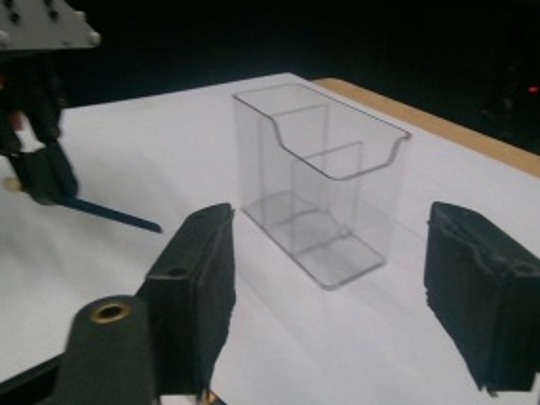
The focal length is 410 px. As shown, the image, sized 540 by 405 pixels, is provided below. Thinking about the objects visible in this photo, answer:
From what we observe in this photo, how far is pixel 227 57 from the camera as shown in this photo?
1.114 meters

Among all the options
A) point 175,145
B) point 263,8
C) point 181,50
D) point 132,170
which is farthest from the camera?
point 263,8

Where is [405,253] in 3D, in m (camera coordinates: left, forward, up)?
(-0.105, 0.311, -0.039)

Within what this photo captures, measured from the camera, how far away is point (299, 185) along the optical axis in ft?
0.867

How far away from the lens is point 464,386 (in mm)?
216

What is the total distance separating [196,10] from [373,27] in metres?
0.727

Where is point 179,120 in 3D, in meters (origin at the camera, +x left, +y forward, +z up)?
(0.116, 0.544, 0.106)

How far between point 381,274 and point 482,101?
1.547 m

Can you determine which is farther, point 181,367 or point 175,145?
point 175,145

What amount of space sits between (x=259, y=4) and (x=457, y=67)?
85.8 cm

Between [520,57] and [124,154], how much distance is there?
73.21 inches

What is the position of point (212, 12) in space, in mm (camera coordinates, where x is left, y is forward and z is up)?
(143, 1048, 476)

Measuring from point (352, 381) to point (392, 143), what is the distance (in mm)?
146

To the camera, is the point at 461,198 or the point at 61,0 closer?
the point at 61,0

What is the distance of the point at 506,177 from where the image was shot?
1.345 feet

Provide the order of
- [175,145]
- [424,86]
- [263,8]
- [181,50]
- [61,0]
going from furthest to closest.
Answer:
[424,86] > [263,8] > [181,50] > [175,145] > [61,0]

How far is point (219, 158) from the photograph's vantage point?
453 millimetres

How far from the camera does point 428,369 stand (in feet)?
0.743

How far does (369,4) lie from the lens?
1.416 meters

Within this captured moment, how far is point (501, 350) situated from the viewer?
68 mm

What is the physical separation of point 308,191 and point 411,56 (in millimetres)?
1541

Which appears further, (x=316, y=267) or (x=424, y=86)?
(x=424, y=86)

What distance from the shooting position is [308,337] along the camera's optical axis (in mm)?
247
